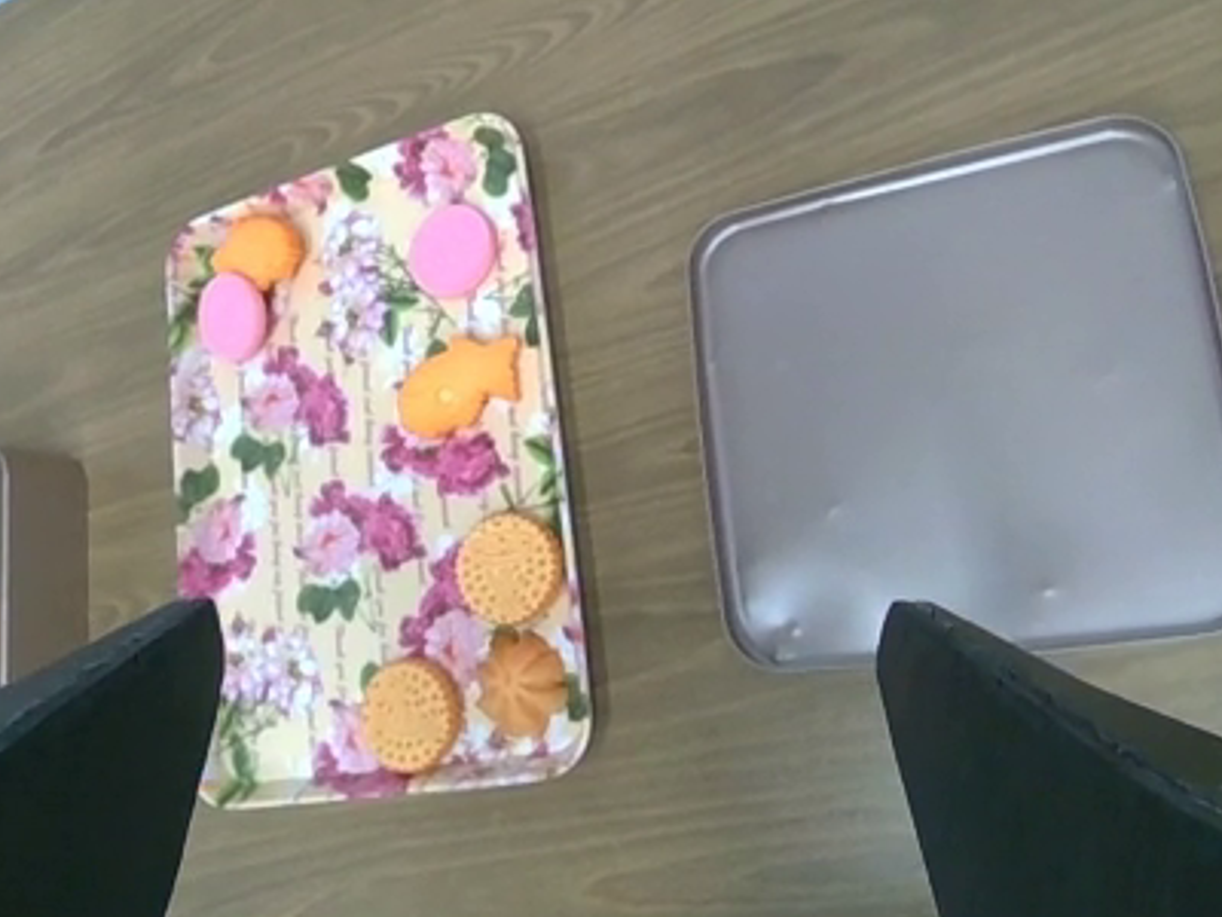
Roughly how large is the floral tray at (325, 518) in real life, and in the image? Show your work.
Real span ≈ 29.2 cm
Opposite edges: (332, 173), (403, 792)
Span in the image = √((403 − 332)² + (792 − 173)²) = 623 px
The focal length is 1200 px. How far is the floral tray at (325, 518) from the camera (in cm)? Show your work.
Depth = focal length × real span ÷ span in the image = 1200 × 29.2 ÷ 623 = 56.2 cm
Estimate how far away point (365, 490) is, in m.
0.555
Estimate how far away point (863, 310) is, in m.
0.465
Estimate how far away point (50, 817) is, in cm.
9.4
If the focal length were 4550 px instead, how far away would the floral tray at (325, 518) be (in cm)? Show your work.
Depth = focal length × real span ÷ span in the image = 4550 × 29.2 ÷ 623 = 213.3 cm
